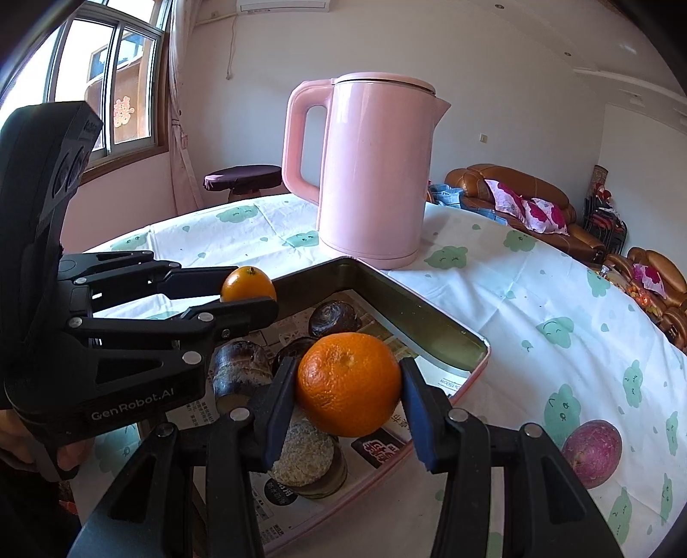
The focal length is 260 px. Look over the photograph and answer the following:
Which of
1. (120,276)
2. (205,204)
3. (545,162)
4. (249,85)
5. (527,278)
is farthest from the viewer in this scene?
(545,162)

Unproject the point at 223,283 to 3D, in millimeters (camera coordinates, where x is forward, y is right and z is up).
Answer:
(143, -72, 7)

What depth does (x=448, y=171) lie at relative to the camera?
230.9 cm

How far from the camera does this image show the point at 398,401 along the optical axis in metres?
0.10

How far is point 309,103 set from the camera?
0.26m

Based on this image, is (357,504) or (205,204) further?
(205,204)

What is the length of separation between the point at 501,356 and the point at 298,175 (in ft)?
1.05

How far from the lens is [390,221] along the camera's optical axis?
0.944ft

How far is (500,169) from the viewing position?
7.090ft

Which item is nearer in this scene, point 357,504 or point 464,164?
point 357,504

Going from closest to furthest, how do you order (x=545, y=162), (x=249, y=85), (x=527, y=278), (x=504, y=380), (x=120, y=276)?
(x=120, y=276) < (x=504, y=380) < (x=527, y=278) < (x=249, y=85) < (x=545, y=162)

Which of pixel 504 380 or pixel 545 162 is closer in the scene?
pixel 504 380

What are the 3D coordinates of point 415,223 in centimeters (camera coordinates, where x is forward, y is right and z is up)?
(30.6, 8.4, 8.8)

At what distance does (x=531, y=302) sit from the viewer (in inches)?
10.46

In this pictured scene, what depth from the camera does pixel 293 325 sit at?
8.68 inches

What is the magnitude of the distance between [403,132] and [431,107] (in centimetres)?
5.0

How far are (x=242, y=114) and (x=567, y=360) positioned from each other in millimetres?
2481

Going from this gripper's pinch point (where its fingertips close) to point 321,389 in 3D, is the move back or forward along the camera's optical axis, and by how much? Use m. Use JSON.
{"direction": "back", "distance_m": 0.034}

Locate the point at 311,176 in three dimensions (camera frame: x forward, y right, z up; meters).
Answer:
(2.145, -0.306, 1.051)

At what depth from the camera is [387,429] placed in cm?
14.7

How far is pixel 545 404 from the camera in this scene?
0.524 feet

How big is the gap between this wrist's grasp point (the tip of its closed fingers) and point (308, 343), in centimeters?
4.4

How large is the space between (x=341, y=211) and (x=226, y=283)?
0.19 m

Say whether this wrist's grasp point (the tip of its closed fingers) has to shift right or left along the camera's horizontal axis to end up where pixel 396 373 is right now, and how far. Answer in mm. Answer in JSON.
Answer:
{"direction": "right", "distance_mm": 19}

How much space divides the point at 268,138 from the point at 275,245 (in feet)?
6.91

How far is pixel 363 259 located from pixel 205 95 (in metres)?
2.41

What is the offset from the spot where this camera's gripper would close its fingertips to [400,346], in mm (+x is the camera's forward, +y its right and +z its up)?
(80, 43, -5)
